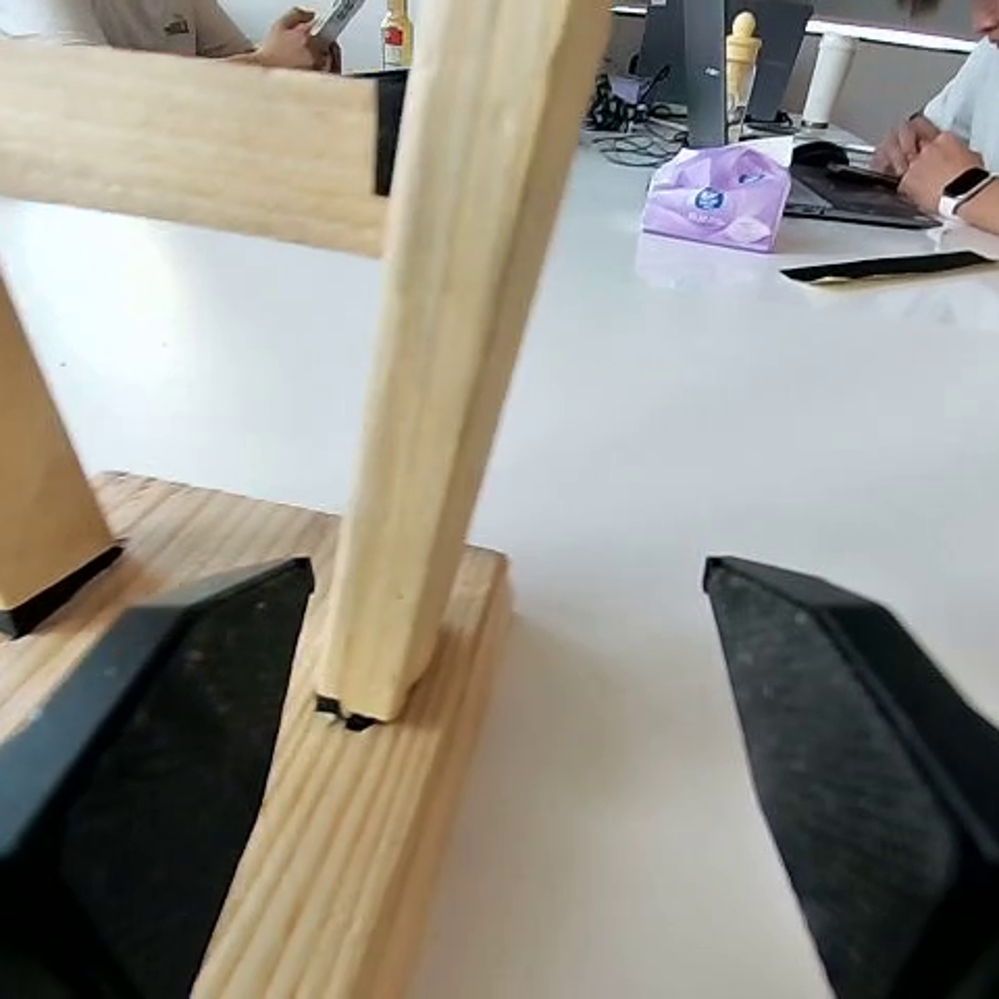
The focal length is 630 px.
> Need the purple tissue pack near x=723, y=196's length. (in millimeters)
Roughly 124 mm at its longest.
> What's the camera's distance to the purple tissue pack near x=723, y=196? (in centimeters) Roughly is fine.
Its depth is about 55 cm.
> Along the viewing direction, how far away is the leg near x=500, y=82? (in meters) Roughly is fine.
That's 0.08 m.
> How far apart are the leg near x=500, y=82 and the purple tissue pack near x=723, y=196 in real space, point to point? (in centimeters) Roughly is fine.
Best guess: 56 cm.
